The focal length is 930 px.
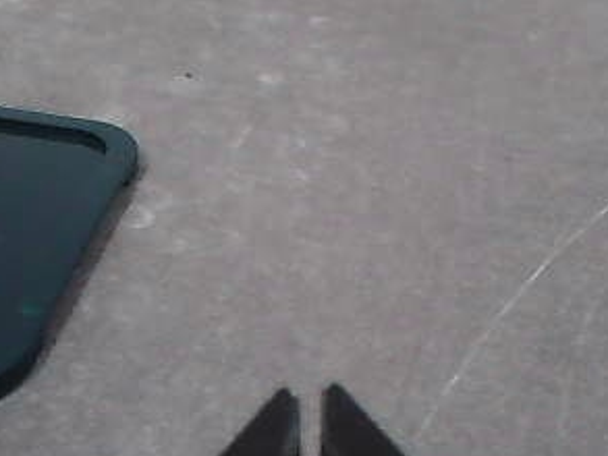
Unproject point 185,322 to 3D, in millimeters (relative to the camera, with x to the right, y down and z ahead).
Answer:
(-39, 31, 310)

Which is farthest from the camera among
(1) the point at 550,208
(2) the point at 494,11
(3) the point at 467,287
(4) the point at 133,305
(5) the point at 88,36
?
(2) the point at 494,11

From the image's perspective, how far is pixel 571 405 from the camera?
299 millimetres

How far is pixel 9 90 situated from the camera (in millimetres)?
423

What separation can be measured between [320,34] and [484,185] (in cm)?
16.0

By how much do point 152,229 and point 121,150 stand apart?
4.7 cm

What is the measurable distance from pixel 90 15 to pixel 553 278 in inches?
11.31

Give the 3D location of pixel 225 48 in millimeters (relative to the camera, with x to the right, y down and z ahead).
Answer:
(-41, -94, 487)

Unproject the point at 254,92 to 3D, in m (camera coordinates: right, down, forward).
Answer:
(-0.024, -0.066, 0.450)

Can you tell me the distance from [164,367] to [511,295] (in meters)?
0.131

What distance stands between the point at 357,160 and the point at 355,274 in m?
0.081

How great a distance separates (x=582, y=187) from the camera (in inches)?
16.21

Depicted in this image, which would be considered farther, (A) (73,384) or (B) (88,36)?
(B) (88,36)

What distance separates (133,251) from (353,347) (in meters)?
0.088

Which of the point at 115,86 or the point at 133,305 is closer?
the point at 133,305

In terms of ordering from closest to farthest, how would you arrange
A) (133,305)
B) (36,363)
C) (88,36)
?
(36,363) → (133,305) → (88,36)

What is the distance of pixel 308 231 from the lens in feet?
1.183

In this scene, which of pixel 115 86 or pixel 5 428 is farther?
pixel 115 86

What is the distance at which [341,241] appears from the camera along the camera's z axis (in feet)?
1.174

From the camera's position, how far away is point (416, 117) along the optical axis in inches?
17.62

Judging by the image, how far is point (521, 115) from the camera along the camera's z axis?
0.463 m

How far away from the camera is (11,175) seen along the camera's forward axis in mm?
362

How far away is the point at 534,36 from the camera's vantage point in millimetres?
550
